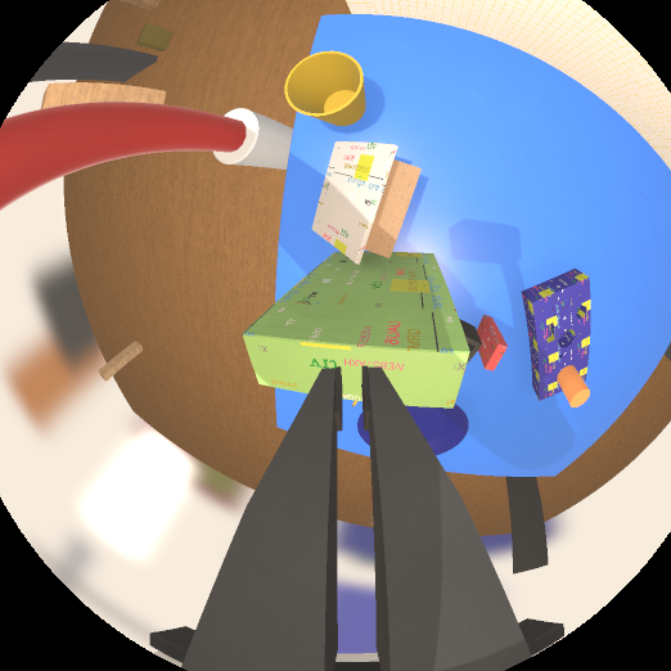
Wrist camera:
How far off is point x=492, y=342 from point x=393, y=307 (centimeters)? 18.8cm
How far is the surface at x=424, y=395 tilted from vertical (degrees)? 90 degrees
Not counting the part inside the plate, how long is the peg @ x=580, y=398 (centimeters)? 5.8cm
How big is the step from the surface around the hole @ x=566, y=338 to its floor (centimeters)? 2.4cm
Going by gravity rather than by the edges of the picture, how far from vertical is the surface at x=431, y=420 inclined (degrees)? 90 degrees
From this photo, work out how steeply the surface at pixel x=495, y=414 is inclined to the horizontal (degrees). 0 degrees
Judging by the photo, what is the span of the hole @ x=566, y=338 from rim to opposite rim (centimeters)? 3.3cm
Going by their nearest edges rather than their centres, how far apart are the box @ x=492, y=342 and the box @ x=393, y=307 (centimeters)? 9.3cm
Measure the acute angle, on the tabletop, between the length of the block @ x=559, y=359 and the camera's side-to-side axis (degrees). 59 degrees
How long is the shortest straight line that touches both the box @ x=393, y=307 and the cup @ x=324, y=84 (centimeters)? 15.9cm
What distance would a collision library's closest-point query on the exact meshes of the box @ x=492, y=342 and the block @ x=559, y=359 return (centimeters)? 5.5cm
